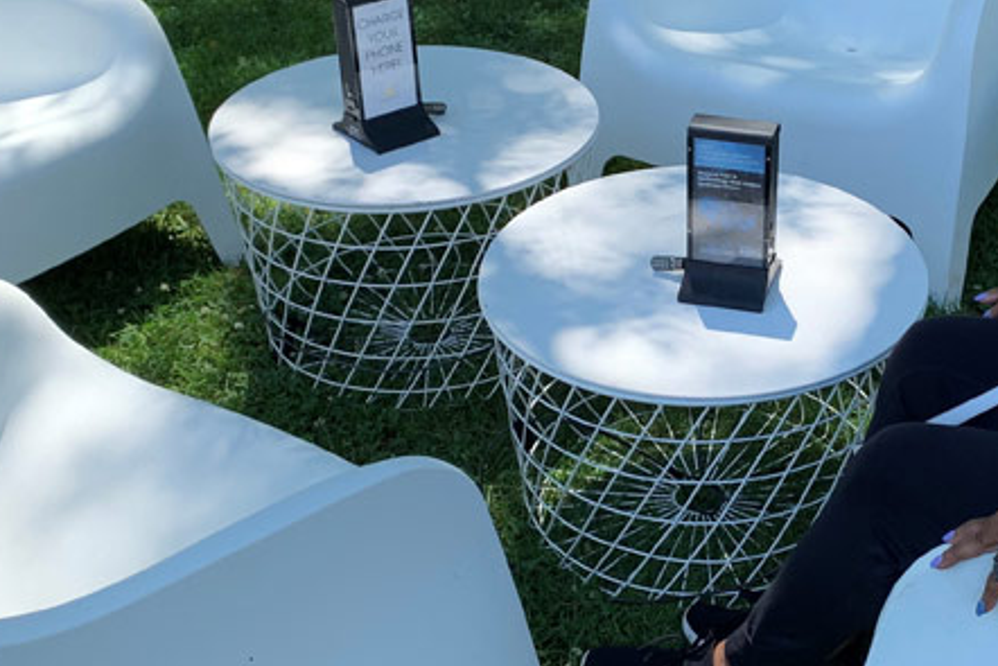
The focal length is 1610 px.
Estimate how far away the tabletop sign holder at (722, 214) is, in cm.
250.2
